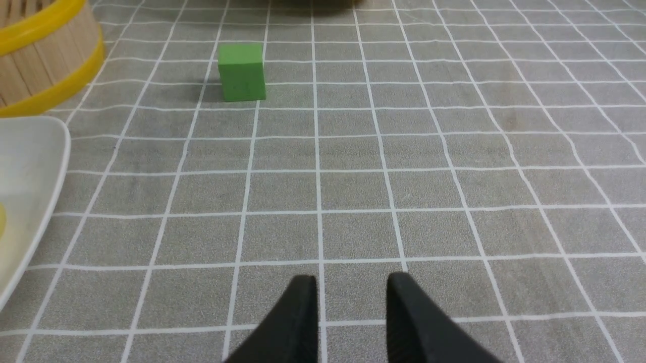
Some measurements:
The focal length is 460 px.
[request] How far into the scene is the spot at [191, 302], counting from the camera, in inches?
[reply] 9.7 inches.
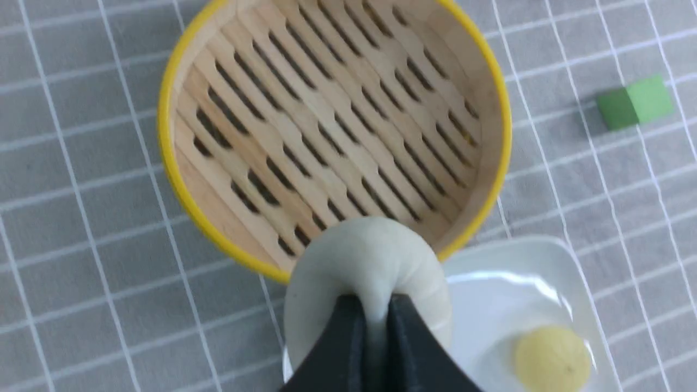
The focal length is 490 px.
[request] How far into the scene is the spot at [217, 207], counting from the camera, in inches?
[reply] 11.8 inches.
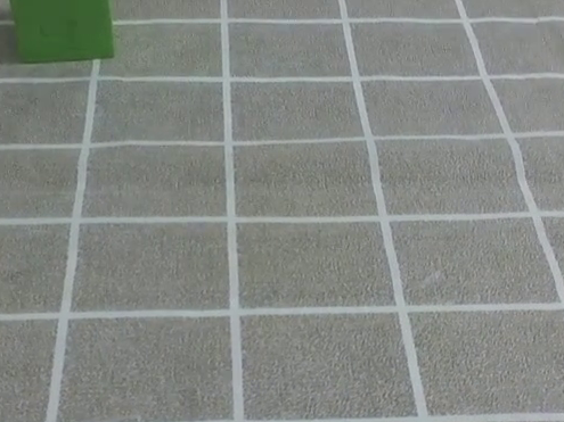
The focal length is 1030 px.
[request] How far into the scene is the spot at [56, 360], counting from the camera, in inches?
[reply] 11.0 inches.
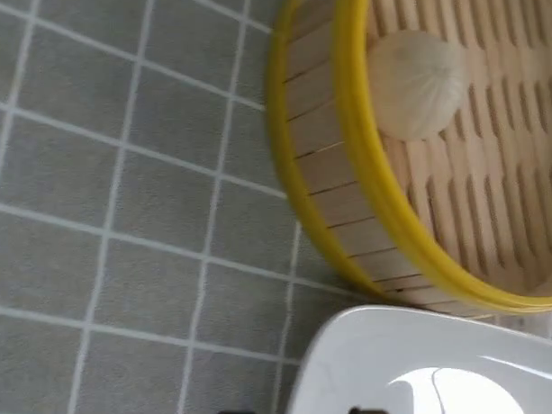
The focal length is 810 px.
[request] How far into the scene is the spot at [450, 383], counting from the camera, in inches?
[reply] 17.0 inches.
